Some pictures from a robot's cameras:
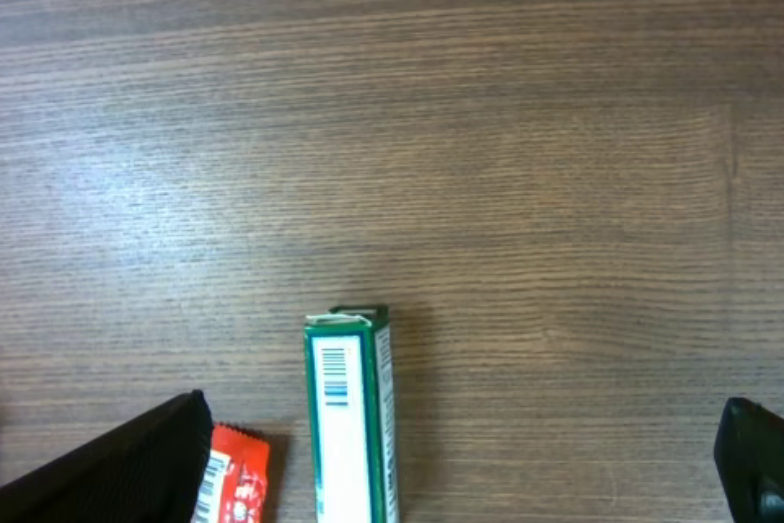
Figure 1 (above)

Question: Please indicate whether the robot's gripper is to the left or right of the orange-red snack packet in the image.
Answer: right

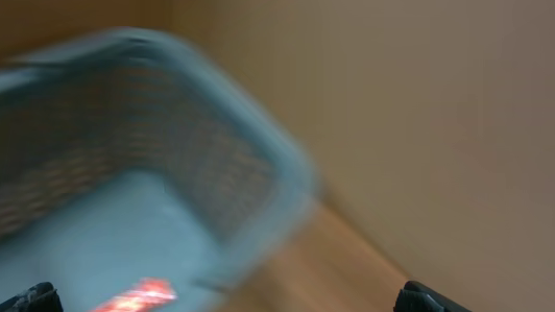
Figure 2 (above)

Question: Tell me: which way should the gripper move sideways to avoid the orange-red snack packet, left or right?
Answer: right

